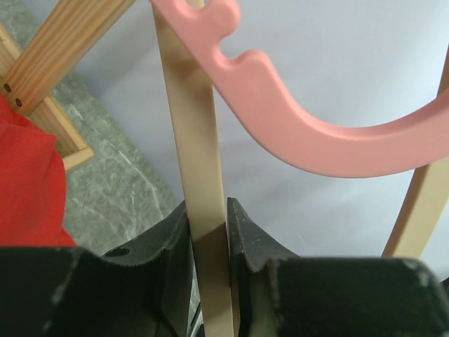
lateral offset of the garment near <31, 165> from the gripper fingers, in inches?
Left by 7.8 inches.
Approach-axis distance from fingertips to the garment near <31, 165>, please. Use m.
About 0.102 meters.
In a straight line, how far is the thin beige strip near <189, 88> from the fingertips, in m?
About 0.076 meters.
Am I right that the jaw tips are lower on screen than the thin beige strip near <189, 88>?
Yes.
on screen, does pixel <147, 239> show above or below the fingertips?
Below.
